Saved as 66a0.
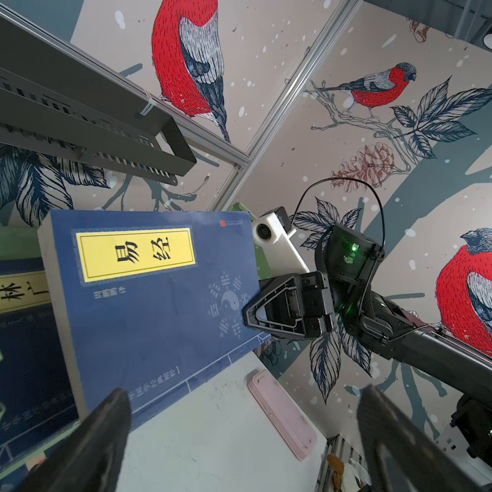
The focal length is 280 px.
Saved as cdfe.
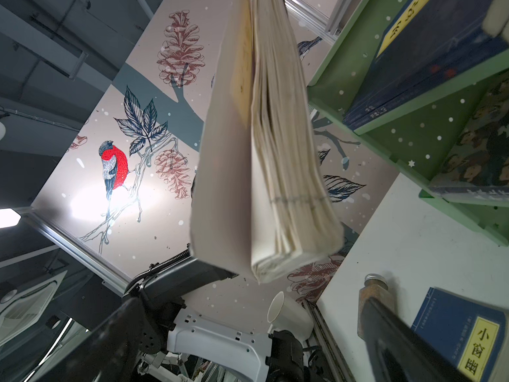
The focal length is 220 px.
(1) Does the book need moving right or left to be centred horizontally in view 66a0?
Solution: right
